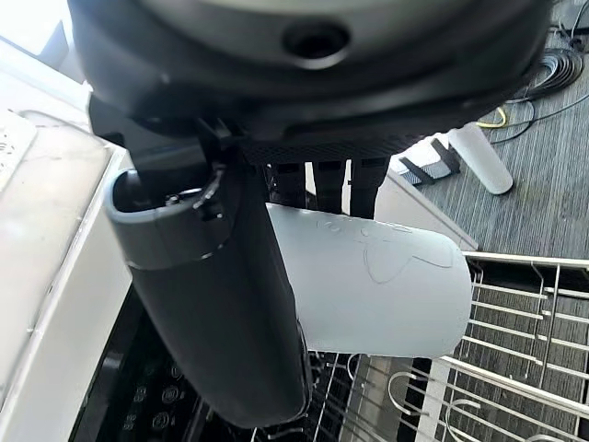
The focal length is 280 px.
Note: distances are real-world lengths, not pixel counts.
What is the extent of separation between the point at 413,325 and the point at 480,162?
0.70m

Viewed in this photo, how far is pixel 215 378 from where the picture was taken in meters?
0.09

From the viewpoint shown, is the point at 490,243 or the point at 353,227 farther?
the point at 490,243

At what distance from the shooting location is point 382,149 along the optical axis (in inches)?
3.22

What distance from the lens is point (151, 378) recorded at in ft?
0.86

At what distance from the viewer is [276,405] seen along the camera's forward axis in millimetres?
100

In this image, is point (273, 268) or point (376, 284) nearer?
point (273, 268)

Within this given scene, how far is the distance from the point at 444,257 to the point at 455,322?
0.03 metres

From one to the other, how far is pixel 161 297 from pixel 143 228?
0.065 feet

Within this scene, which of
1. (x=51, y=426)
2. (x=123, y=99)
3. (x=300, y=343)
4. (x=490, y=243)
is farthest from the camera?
(x=490, y=243)

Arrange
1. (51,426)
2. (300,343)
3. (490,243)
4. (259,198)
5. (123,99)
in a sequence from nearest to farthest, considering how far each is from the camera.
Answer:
(123,99), (259,198), (300,343), (51,426), (490,243)

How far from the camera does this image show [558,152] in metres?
0.75

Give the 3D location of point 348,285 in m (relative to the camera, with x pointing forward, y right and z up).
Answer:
(0.125, 0.025, -0.026)

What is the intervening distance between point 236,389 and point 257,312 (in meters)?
0.03

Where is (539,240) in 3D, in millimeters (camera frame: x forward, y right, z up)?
(705, 628, -30)

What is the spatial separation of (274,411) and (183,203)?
0.08 meters

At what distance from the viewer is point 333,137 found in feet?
0.21

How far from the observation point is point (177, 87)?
0.05 meters

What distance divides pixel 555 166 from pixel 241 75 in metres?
1.00

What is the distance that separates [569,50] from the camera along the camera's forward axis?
0.79 metres

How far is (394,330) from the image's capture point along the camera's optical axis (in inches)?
5.14

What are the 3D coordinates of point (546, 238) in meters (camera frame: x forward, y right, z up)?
(0.698, 0.639, -0.023)

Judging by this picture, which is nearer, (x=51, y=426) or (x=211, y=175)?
(x=211, y=175)
